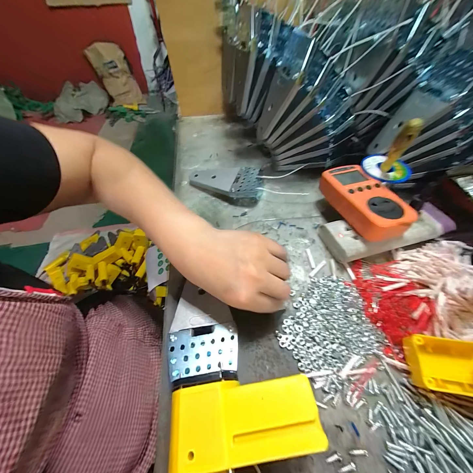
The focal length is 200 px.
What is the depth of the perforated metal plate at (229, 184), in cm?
36.2
